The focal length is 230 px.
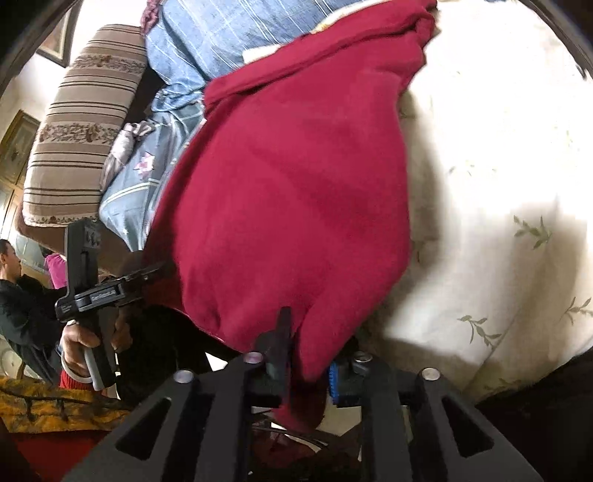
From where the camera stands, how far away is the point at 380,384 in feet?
0.199

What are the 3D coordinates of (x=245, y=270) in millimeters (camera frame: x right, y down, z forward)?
(-35, 10, 144)

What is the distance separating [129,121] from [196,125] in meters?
0.271

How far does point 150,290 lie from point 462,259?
0.299 meters

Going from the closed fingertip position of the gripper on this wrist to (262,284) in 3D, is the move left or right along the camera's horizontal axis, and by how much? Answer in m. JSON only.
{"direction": "left", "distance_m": 0.023}

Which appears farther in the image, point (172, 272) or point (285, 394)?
point (172, 272)

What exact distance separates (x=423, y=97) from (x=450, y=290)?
0.104 meters

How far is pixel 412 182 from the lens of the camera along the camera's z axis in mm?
98

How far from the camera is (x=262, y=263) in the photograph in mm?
134

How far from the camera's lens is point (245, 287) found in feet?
0.471

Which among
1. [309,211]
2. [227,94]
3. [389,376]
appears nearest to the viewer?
[389,376]

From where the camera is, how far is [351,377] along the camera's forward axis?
0.071 metres

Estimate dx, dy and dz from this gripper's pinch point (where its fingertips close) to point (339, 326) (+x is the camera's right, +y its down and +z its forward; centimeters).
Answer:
(1.3, -1.0, -4.8)

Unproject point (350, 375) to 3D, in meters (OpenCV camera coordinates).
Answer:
(0.018, 0.043, 0.072)

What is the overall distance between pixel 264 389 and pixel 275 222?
90mm

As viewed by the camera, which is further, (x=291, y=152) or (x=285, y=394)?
(x=291, y=152)

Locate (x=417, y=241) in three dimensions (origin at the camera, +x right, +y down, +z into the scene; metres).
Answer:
(0.054, -0.006, 0.096)

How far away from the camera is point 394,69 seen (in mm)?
99

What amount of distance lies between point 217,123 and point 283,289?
24.3cm

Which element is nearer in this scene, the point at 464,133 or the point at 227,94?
the point at 464,133

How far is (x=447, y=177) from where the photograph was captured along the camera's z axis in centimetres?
8.6

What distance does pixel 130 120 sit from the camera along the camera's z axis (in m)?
0.481

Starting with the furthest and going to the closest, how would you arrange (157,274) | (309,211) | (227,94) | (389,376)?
1. (227,94)
2. (157,274)
3. (309,211)
4. (389,376)

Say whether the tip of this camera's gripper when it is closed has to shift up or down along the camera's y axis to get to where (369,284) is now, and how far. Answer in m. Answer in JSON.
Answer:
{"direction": "up", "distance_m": 0.025}

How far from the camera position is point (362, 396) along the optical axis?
2.40 inches

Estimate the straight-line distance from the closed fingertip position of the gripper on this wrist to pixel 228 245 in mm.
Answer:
71

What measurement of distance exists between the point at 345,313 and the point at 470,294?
5.5 cm
